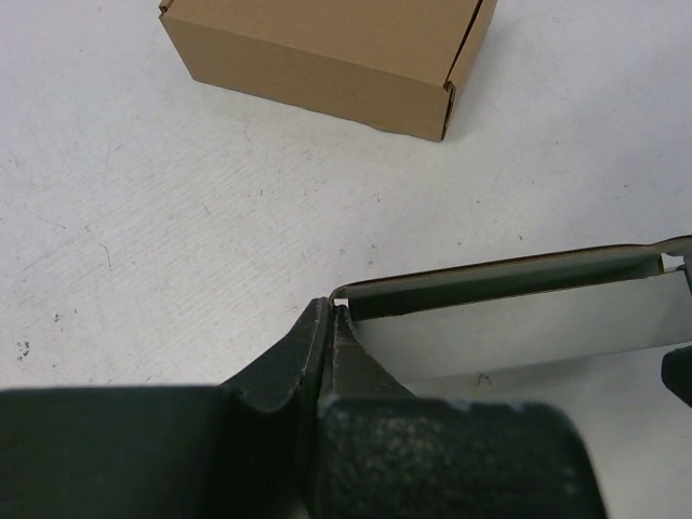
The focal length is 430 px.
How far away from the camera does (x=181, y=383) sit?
0.770 ft

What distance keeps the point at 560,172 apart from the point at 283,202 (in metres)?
0.164

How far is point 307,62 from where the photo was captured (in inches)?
9.24

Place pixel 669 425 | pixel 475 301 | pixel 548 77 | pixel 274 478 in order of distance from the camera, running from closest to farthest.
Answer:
pixel 274 478 → pixel 475 301 → pixel 669 425 → pixel 548 77

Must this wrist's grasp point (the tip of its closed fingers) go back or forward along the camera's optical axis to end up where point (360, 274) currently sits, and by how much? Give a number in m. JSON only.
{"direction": "forward", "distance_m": 0.092}

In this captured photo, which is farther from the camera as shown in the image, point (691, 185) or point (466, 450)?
point (691, 185)

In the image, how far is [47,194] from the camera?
11.04 inches

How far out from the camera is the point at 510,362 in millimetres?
145

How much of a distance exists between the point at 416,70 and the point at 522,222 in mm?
101

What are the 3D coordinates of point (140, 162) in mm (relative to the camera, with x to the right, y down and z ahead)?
(-135, -67, 279)

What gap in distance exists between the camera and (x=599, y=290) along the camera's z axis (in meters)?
0.142

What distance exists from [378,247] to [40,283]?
8.31 inches

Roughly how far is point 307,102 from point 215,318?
0.145 metres

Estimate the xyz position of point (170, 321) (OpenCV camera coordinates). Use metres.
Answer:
(-0.101, 0.033, 0.246)

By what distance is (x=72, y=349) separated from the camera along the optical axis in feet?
0.811

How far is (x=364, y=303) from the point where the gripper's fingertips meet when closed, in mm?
13

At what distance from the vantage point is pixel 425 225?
245 mm

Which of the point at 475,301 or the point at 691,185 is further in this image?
the point at 691,185

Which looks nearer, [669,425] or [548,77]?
[669,425]

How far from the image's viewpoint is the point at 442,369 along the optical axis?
0.480 ft

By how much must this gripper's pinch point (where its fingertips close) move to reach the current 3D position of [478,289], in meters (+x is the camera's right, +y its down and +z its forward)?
(0.053, -0.008, 0.001)

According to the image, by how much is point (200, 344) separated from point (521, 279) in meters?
0.175

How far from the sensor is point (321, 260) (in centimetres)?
24.6

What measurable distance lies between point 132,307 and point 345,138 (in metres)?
0.165

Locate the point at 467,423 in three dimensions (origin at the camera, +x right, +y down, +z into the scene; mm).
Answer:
(9, 12, 32)

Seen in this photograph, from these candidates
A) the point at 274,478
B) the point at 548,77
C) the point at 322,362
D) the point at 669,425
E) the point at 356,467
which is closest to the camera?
the point at 356,467

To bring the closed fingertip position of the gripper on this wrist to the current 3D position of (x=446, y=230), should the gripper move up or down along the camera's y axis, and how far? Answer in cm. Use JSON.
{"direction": "up", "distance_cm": 3.6}
